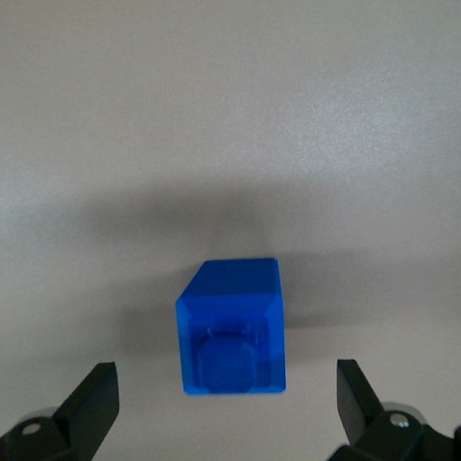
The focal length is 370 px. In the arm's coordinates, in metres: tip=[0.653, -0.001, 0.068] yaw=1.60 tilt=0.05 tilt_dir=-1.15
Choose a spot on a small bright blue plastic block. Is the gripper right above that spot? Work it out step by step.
Small bright blue plastic block: pixel (229, 306)
Going straight down, the gripper lands at: (230, 358)
Error right in the picture ≈ 0.000 m
Error up in the picture ≈ 0.020 m
Picture right, in the arm's axes = (cos(yaw), sin(yaw)) = (cos(1.60), sin(1.60)) = (-0.029, 1.000)
Picture up, in the arm's axes = (-sin(yaw), cos(yaw)) = (-1.000, -0.029)
Move = error right * picture right + error up * picture up = 0.000 * (-0.029, 1.000) + 0.020 * (-1.000, -0.029) = (-0.020, -0.001) m
Goal = tip + move = (0.653, -0.001) + (-0.020, -0.001) = (0.633, -0.002) m
Length of the move = sqrt((-0.020)^2 + (-0.001)^2) = 0.02002 m
Lined up (within 0.02 m)? 0.02002 >= 0.02, so no
